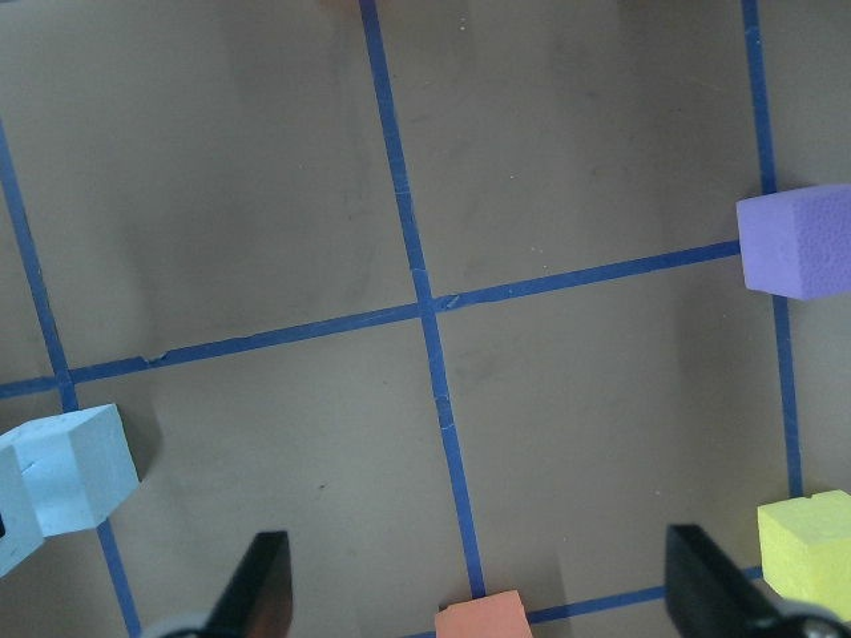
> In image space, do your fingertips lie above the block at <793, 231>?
no
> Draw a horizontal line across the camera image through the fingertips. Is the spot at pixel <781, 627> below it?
yes
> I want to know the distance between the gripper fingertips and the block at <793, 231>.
about 11.6 in
